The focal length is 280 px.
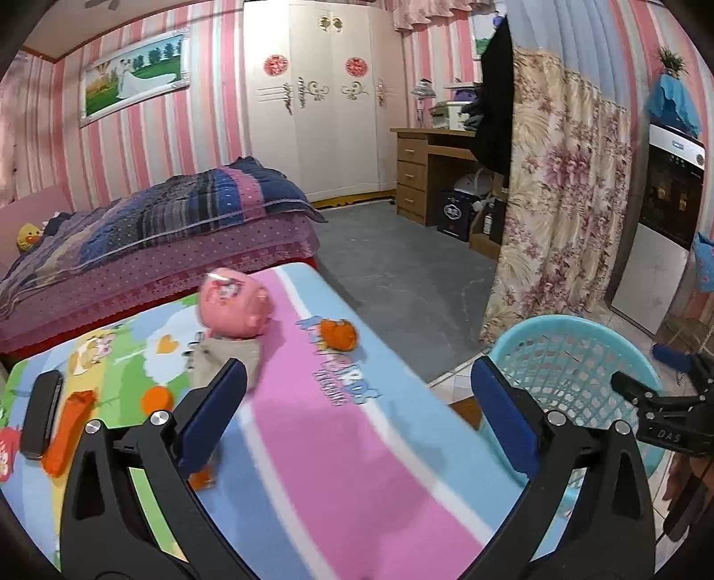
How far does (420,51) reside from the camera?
191.9 centimetres

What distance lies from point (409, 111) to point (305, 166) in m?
1.254

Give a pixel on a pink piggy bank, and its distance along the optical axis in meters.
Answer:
(234, 303), 0.274 meters

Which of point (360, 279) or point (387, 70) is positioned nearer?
point (360, 279)

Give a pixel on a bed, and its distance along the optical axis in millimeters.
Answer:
(156, 222), 816 millimeters

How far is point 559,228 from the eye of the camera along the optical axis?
0.633 metres

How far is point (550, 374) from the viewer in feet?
1.006

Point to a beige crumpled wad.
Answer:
(223, 357)

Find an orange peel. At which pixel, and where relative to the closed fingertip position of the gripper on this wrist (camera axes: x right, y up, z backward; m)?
(339, 333), offset (-0.017, -0.015, -0.143)

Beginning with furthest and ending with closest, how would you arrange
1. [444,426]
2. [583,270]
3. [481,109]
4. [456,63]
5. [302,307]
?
[456,63] → [481,109] → [583,270] → [302,307] → [444,426]

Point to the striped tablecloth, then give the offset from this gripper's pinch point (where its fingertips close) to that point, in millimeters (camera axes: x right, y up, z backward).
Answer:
(357,468), offset (0, -106, -46)

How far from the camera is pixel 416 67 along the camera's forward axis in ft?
6.777

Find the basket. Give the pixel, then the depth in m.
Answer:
(576,357), 0.281 m

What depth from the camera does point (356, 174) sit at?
2503mm

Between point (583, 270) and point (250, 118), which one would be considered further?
point (250, 118)

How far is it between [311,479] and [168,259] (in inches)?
38.79

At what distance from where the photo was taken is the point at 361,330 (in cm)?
31.9

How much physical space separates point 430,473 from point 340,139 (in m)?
2.572

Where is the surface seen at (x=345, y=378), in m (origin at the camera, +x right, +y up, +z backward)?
(-0.011, -0.090, -0.253)

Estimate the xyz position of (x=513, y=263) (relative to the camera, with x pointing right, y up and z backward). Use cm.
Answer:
(43.2, 5.6, -67.3)

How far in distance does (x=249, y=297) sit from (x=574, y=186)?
83.1cm

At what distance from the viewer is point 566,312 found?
2.832 feet

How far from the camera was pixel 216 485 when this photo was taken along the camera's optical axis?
0.507ft
